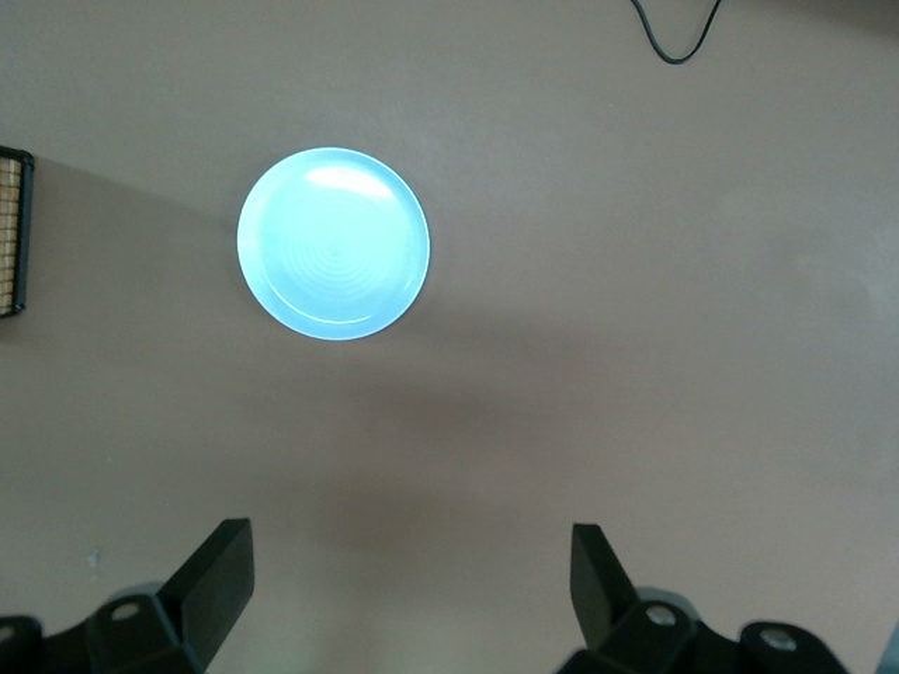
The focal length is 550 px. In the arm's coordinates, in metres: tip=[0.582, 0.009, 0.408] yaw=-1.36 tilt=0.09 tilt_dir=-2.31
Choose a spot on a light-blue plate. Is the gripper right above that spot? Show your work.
Light-blue plate: pixel (332, 230)
Spot straight below the gripper: (418, 323)
Error right in the picture: about -0.083 m
Error up in the picture: about 0.096 m
Picture right, in the arm's axes = (cos(yaw), sin(yaw)) = (cos(-1.36), sin(-1.36)) = (0.209, -0.978)
Picture up, in the arm's axes = (-sin(yaw), cos(yaw)) = (0.978, 0.209)
Move = error right * picture right + error up * picture up = -0.083 * (0.209, -0.978) + 0.096 * (0.978, 0.209) = (0.077, 0.101) m
New position = tip + move = (0.582, 0.009) + (0.077, 0.101) = (0.659, 0.110) m
Distance to move = sqrt(0.077^2 + 0.101^2) = 0.127 m
Lined up (within 0.02 m)? 0.127 >= 0.02, so no
